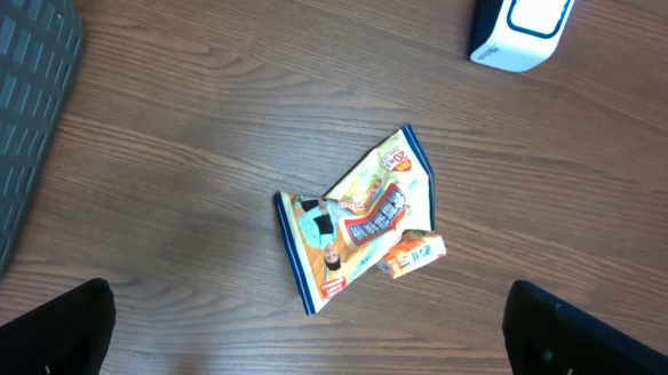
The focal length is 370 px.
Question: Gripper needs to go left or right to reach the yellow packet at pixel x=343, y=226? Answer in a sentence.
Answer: The yellow packet at pixel x=343, y=226 lies to the gripper's right.

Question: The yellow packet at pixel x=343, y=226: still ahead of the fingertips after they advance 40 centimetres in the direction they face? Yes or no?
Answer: no

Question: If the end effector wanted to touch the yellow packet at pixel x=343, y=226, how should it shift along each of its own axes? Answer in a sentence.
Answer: Using the gripper's own axes, the move from the fingertips to the yellow packet at pixel x=343, y=226 is 4.5 centimetres right, 17.0 centimetres down and 27.8 centimetres forward.

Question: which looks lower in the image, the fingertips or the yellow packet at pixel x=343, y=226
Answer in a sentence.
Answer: In the image, the fingertips appear lower than the yellow packet at pixel x=343, y=226.

